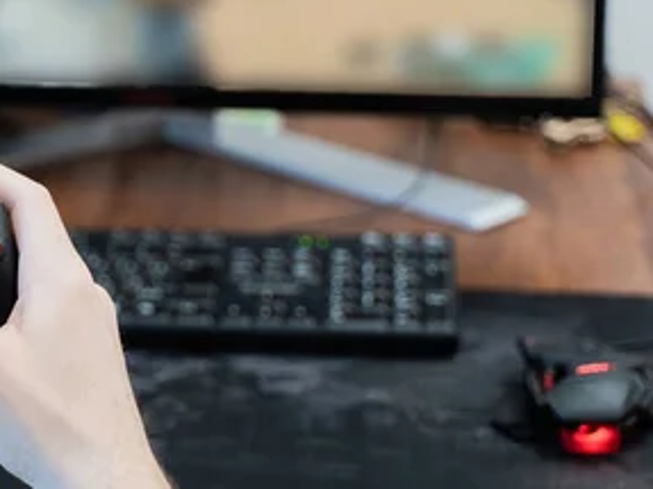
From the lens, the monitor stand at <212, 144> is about 185.7 cm away.
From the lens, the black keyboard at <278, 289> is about 158.1 cm away.
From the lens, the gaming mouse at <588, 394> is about 144.8 cm away.
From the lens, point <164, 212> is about 175.0 cm away.
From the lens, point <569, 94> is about 168.3 cm away.
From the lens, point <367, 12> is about 169.9 cm away.
